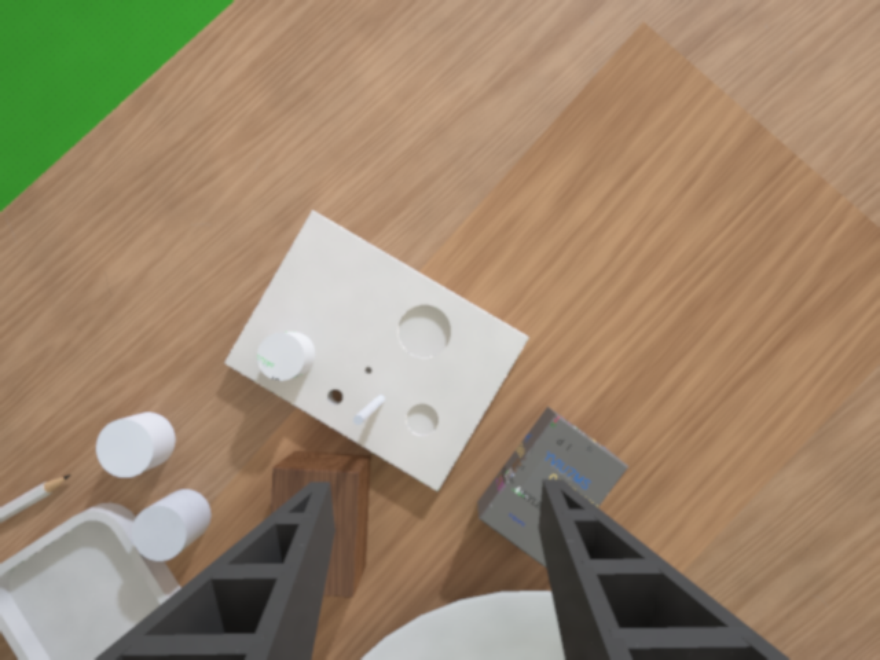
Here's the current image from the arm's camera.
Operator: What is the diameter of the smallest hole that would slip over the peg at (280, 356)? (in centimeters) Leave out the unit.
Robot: 2
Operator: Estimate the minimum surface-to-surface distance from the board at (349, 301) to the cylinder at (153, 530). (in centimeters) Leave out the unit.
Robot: 7
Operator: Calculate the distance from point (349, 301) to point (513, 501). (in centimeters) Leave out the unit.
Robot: 13
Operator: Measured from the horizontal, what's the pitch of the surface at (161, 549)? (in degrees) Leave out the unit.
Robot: 0
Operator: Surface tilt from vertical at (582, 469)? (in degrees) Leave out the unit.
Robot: 90
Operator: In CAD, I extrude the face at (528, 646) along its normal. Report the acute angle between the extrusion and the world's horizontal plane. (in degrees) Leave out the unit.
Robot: 71
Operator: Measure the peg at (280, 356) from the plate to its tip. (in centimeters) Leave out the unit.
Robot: 2
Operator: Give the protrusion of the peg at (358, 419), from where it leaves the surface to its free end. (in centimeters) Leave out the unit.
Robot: 6
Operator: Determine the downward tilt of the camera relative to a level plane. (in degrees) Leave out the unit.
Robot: 88
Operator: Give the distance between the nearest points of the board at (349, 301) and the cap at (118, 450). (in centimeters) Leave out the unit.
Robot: 5
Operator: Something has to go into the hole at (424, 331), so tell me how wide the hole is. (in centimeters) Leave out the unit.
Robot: 3
